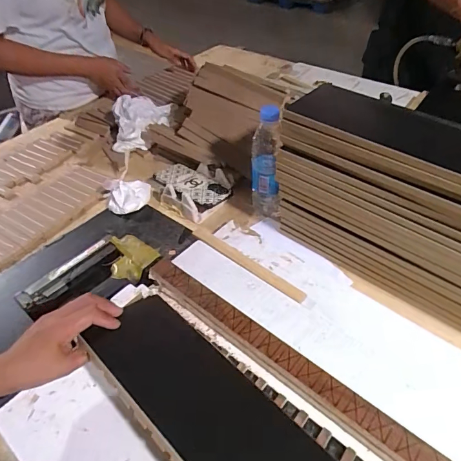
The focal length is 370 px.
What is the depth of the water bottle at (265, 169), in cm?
68.5
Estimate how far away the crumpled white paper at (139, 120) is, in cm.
88.0
